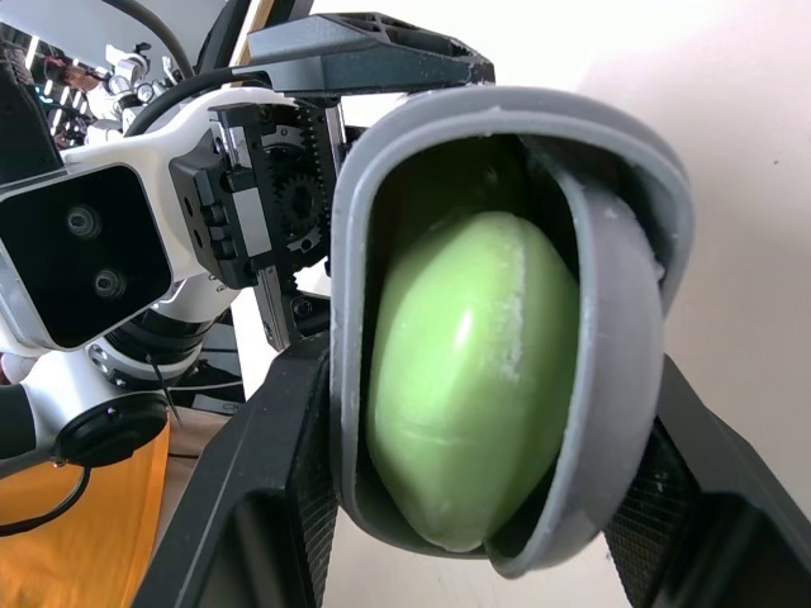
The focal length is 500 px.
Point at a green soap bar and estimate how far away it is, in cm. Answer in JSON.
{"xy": [474, 355], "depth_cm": 5.5}
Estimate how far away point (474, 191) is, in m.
0.068
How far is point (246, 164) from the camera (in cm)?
13.7
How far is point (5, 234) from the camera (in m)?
0.118
